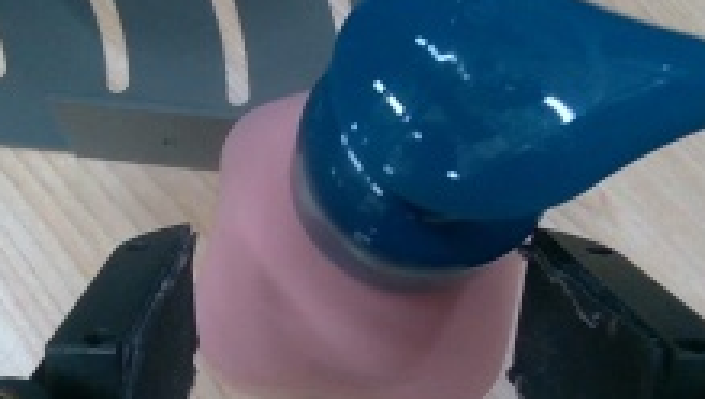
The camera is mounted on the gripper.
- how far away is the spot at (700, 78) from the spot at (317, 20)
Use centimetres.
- 17.9 centimetres
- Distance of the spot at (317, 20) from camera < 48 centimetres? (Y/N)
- Y
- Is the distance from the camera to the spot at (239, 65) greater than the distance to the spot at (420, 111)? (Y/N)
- Y
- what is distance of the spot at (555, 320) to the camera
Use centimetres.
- 9.4 centimetres
